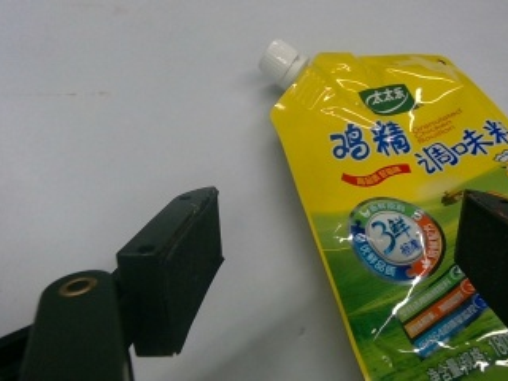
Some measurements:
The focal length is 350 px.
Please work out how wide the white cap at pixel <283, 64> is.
0.020 metres

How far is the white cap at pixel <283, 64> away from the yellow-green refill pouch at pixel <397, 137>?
Looks like 0.073 metres.

